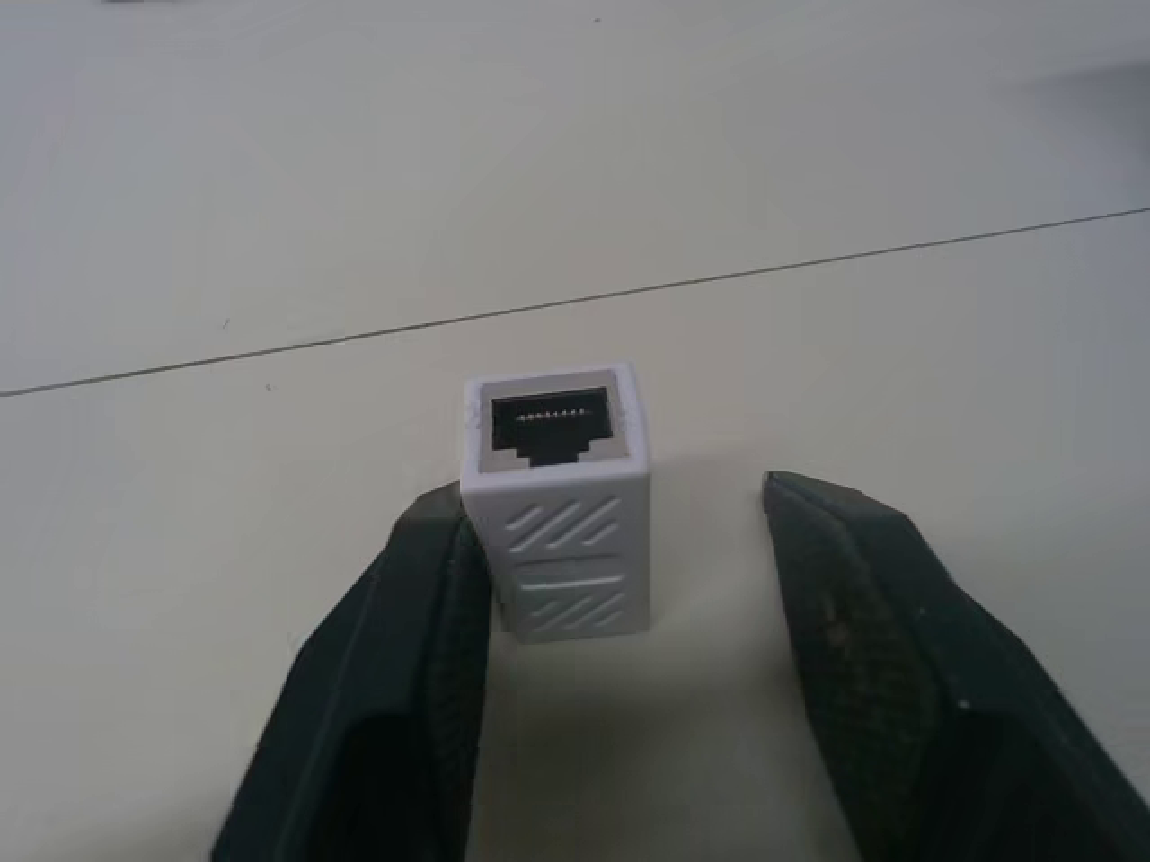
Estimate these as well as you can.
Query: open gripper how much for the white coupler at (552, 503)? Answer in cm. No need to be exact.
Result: 2 centimeters
